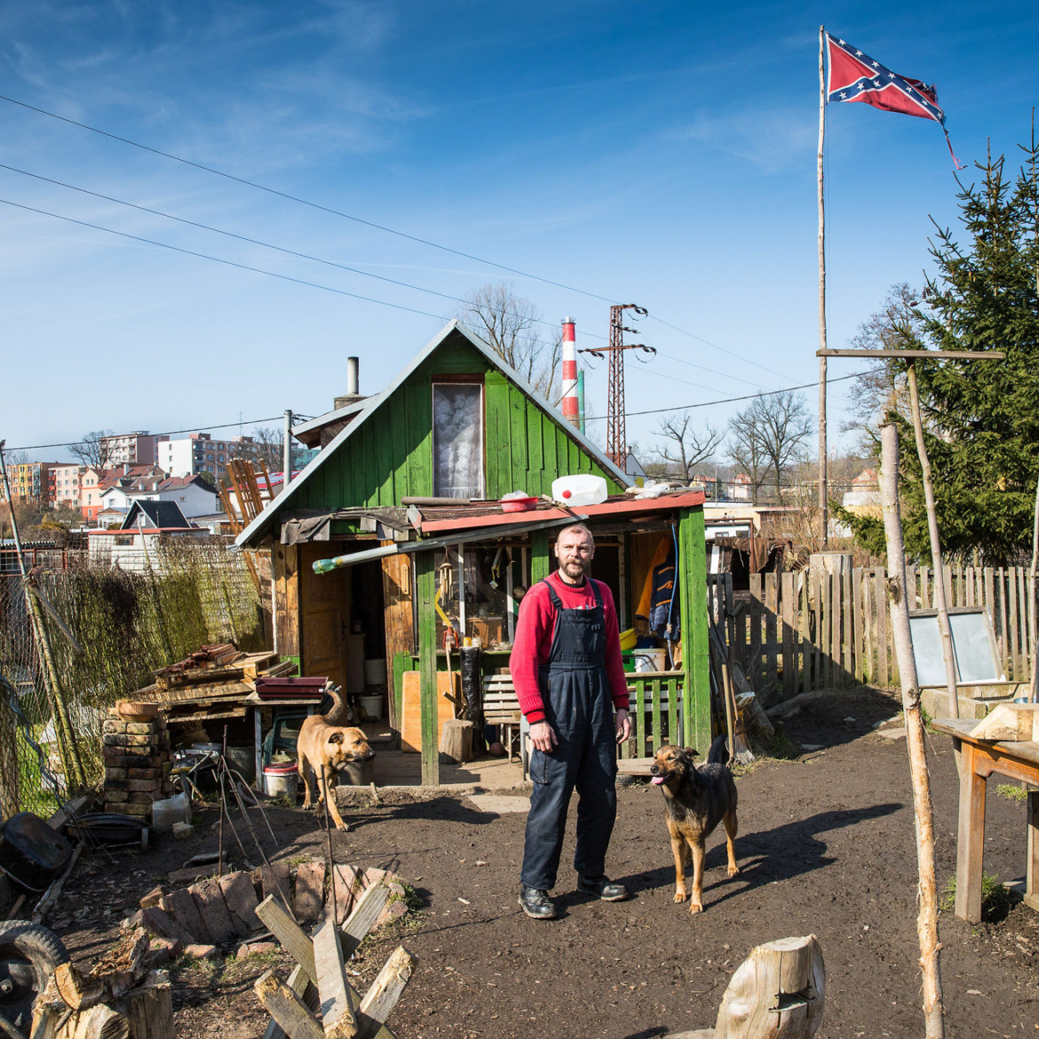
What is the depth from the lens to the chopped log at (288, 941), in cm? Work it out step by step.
Edge pixels: (257, 906), (317, 978)
True span across the view ≈ 30.5 cm
Span in the image = √((317 − 257)² + (978 − 906)²) = 94 px
Focal length ≈ 840 px
Depth = focal length × true span / span in the image = 840 × 30.5 / 94 = 272.6 cm
